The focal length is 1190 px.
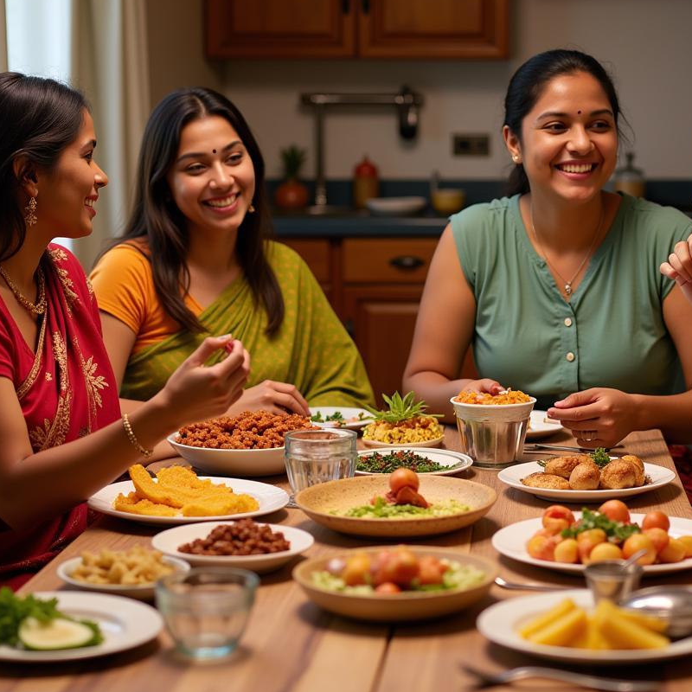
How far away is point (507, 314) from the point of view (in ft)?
8.09

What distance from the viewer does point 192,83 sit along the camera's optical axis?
4.63 m

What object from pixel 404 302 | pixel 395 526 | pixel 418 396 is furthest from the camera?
pixel 404 302

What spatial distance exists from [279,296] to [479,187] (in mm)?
2514

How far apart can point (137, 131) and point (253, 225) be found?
1095 mm

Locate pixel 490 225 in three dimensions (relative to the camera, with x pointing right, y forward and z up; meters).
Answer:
(0.31, 2.56, 0.26)

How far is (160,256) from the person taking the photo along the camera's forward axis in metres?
2.53

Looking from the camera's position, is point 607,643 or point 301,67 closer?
point 607,643

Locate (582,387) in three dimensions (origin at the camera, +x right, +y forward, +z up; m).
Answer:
(0.48, 2.40, -0.08)

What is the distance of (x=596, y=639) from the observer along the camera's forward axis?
3.50ft

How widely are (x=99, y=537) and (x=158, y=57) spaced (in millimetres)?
2958

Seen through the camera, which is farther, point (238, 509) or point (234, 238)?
point (234, 238)

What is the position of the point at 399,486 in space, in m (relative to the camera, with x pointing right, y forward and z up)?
(0.07, 1.51, -0.18)

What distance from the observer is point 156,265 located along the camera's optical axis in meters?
2.51

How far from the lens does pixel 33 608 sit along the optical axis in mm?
1139

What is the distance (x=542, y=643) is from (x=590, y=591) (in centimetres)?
12

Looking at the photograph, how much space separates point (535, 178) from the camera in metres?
2.46

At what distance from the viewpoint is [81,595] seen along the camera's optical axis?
123 centimetres

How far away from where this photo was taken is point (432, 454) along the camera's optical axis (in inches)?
72.8

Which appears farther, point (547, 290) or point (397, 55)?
point (397, 55)

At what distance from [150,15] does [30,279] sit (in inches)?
95.7

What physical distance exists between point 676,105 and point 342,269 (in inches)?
63.6

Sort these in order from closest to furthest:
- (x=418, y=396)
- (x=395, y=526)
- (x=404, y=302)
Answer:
(x=395, y=526)
(x=418, y=396)
(x=404, y=302)
